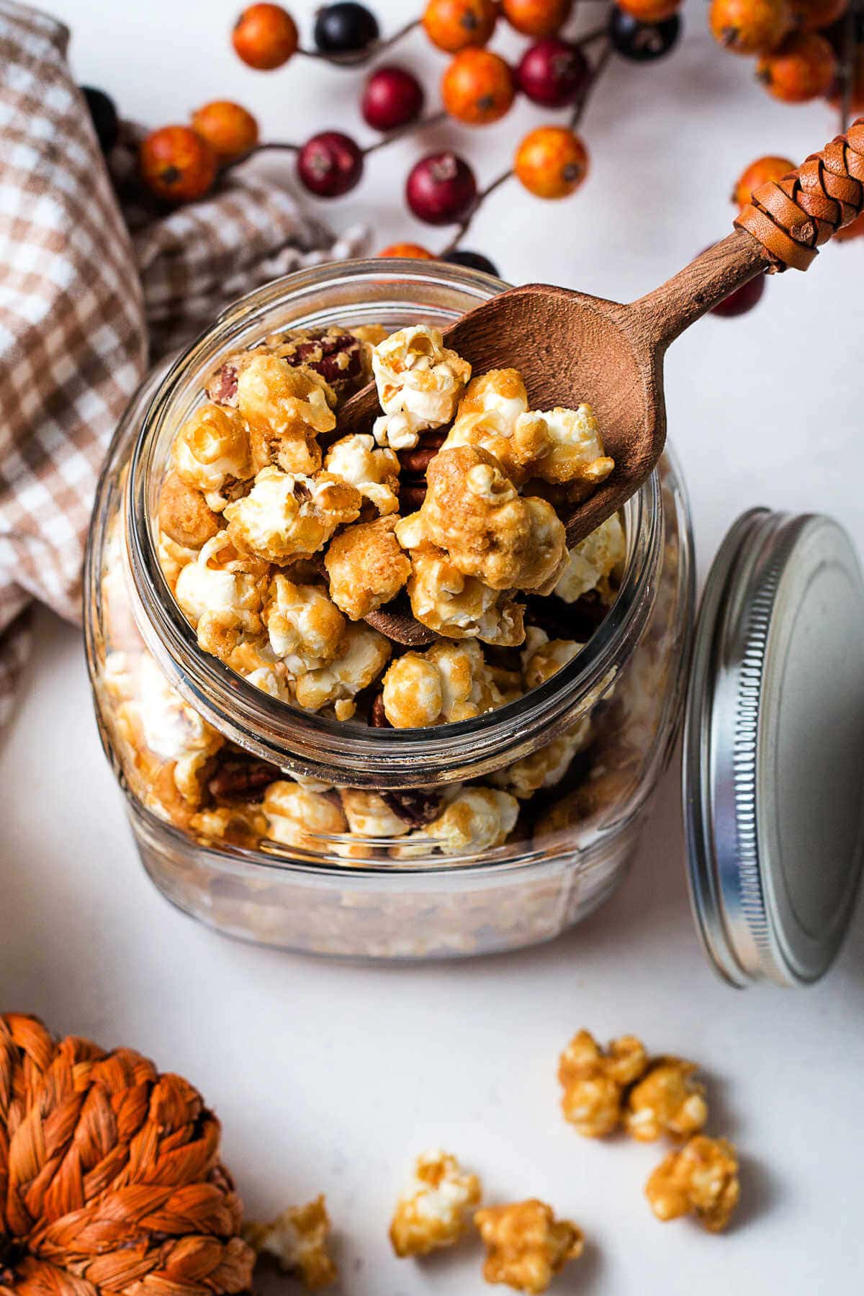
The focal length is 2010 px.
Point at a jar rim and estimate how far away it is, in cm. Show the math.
Position in the image: (354, 738)
Edge pixels: (179, 356), (502, 765)
Span in pixels = √((502 − 179)² + (765 − 356)²) = 521 px
True span ≈ 10.2 cm
Distance = focal length × true span / span in pixels = 2010 × 10.2 / 521 = 39.4 cm
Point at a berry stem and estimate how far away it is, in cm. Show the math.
Position in the image: (509, 171)
Edge pixels: (439, 254), (610, 45)
Span in pixels = √((610 − 439)² + (254 − 45)²) = 270 px
True span ≈ 7.2 cm
Distance = focal length × true span / span in pixels = 2010 × 7.2 / 270 = 53.6 cm
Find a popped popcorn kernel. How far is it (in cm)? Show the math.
Position in the image: (489, 523)
Edge pixels: (429, 466), (554, 582)
Span in pixels = √((554 − 429)² + (582 − 466)²) = 171 px
True span ≈ 3.1 cm
Distance = focal length × true span / span in pixels = 2010 × 3.1 / 171 = 36.4 cm
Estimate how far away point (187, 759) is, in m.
0.422
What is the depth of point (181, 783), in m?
0.423
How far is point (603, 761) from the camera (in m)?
0.437
